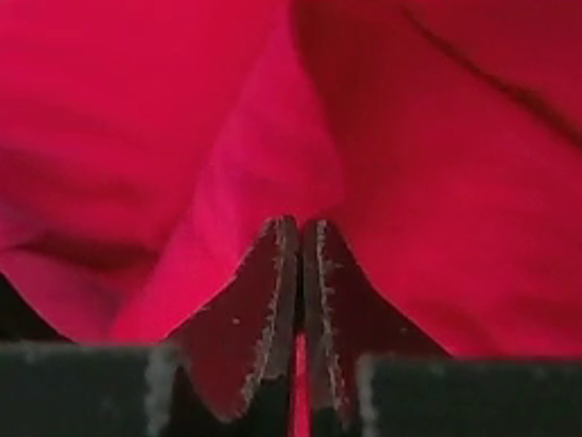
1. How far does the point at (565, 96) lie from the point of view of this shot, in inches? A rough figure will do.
Its depth is about 8 inches.
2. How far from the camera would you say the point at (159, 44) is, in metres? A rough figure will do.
About 0.30 metres from the camera.
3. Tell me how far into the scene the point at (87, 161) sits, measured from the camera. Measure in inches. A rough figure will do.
That's 14 inches.
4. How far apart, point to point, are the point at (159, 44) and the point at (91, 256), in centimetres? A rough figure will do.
I get 12 centimetres.
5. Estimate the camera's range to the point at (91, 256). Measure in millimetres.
Roughly 376 millimetres from the viewpoint.
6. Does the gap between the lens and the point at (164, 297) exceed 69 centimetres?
no
